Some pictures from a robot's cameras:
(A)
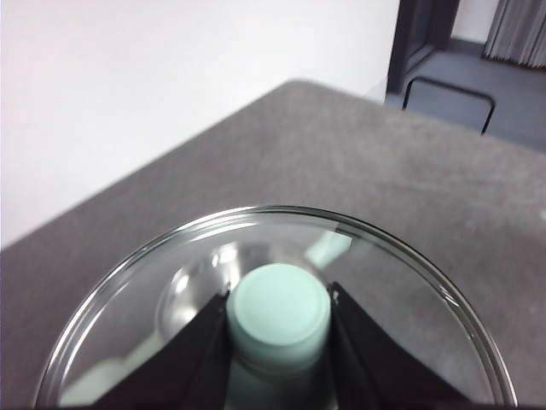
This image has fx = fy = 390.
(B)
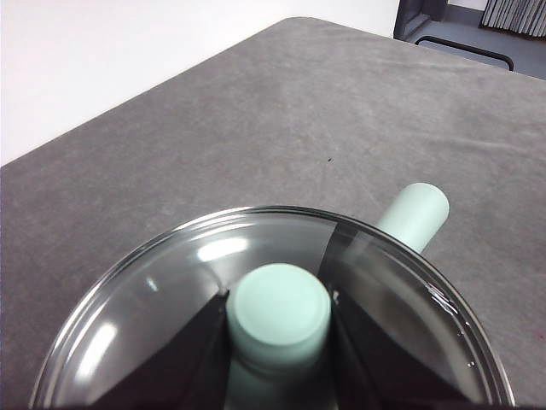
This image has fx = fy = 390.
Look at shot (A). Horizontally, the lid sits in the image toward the left.
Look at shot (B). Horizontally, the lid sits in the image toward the left.
